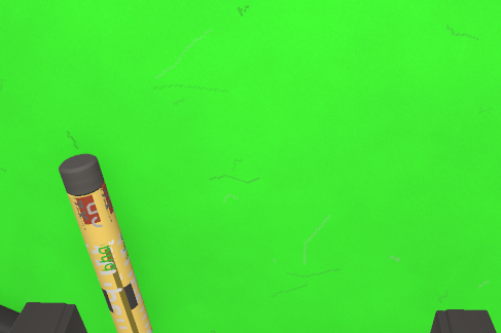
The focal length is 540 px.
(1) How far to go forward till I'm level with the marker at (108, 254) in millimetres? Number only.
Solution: 56
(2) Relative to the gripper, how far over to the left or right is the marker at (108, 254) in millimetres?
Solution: left: 59
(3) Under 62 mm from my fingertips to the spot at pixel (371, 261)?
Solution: No
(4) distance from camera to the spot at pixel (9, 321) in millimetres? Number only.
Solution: 222
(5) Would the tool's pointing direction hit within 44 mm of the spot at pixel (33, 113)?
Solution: No
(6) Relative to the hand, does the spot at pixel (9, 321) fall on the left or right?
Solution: left
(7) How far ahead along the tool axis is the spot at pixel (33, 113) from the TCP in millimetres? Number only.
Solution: 80
